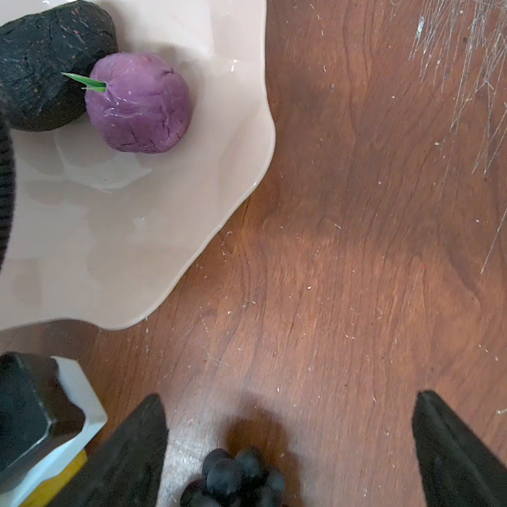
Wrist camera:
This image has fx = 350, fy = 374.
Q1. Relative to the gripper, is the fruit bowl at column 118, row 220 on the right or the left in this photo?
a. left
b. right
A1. a

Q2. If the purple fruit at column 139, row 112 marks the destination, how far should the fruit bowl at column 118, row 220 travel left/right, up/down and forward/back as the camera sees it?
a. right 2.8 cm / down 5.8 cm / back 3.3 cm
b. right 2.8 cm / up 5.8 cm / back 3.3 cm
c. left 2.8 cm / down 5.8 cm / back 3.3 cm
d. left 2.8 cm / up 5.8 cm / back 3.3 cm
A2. b

